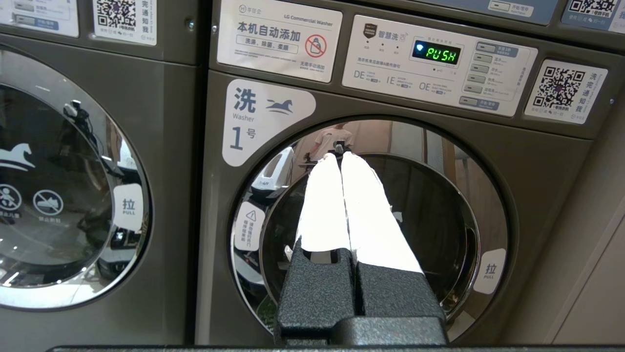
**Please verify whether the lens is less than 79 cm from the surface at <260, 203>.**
yes

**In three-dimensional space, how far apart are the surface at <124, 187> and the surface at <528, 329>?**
roughly 88.4 cm

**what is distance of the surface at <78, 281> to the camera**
roughly 67.0 cm

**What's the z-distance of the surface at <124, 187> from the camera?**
roughly 61.1 cm

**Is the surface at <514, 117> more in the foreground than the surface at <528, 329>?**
yes

